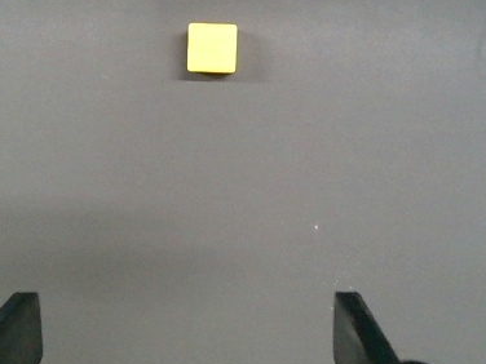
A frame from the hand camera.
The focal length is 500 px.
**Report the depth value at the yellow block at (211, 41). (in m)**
0.522

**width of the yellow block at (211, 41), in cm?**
5.0

